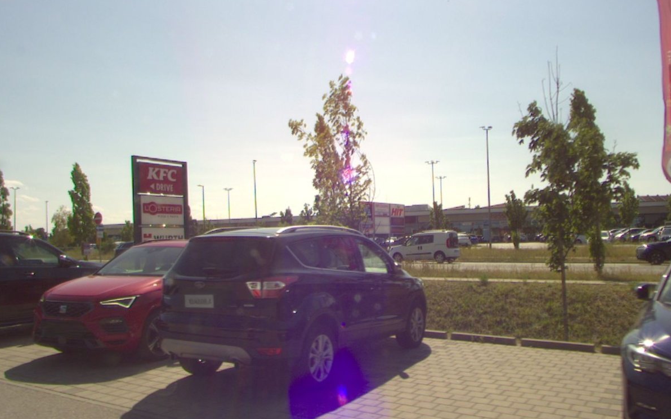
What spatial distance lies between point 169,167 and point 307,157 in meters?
8.60

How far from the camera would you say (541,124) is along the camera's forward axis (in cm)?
1180

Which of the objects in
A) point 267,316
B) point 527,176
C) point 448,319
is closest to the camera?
point 267,316

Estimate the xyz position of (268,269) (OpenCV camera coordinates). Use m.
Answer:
(-0.66, 0.57, 5.37)

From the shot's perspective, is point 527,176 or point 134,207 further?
point 134,207

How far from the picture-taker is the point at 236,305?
525 centimetres

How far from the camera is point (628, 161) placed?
11.0 m

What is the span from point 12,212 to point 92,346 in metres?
44.0

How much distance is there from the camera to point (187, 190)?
22.2 meters

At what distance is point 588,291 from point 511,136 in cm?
521

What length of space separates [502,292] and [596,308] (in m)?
2.56

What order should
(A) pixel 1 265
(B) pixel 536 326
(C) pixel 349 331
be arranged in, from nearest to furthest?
1. (C) pixel 349 331
2. (A) pixel 1 265
3. (B) pixel 536 326

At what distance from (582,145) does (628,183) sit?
1.47m

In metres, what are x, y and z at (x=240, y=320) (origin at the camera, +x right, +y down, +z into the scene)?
(-0.92, 1.03, 5.26)

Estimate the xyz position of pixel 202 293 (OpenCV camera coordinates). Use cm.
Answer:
(-134, 82, 554)

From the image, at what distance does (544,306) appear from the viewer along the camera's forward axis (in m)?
14.7

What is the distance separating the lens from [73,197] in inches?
1470

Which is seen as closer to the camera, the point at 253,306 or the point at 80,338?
the point at 253,306

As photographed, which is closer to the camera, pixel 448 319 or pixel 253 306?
pixel 253 306

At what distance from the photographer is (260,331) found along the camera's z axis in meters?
5.16

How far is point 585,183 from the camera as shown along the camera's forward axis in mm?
11412

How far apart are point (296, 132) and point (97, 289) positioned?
842 centimetres

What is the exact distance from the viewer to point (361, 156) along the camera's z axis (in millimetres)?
14214
